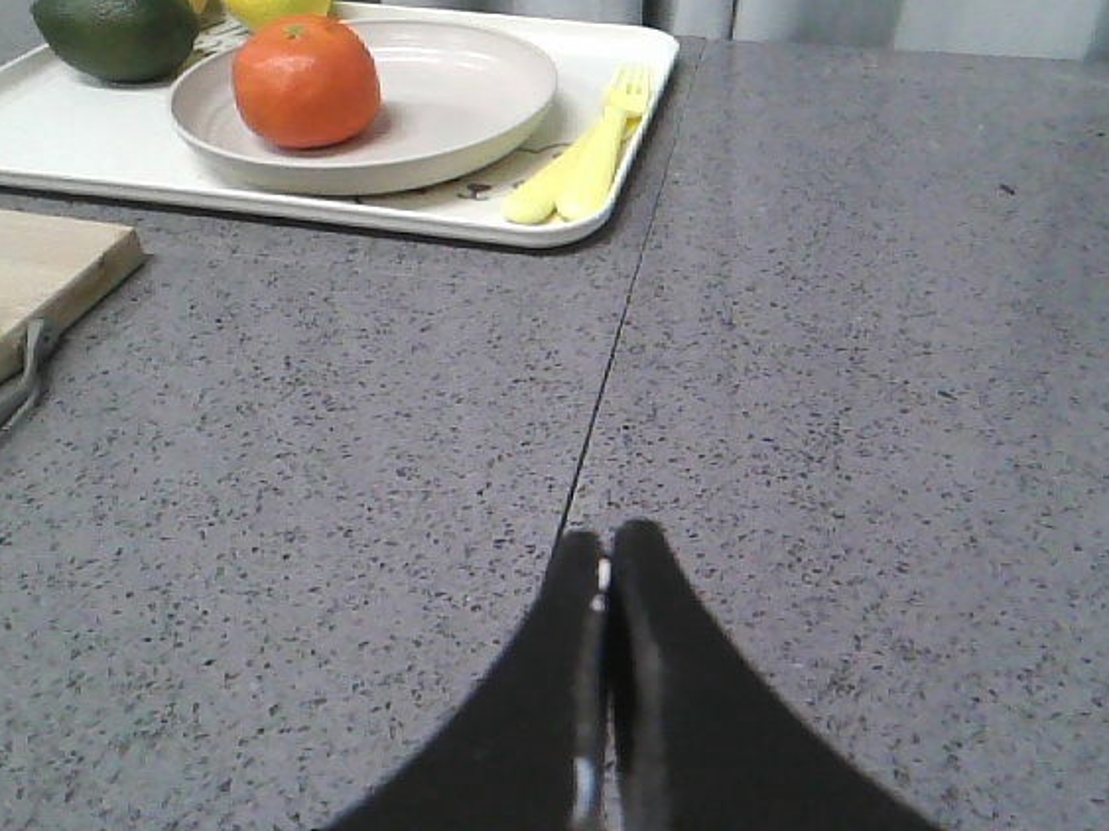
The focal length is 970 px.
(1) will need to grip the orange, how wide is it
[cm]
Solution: 6.8 cm
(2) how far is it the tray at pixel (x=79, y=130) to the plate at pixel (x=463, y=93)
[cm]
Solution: 20.8 cm
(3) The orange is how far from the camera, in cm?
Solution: 46.6 cm
